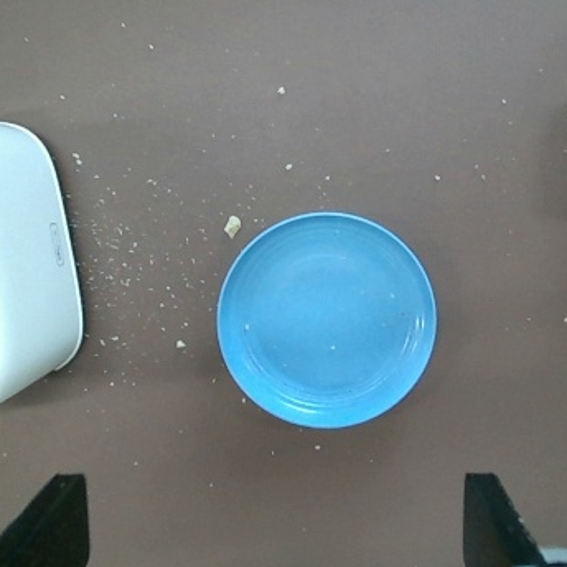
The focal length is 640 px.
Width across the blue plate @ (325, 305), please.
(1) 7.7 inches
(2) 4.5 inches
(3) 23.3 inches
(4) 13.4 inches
1
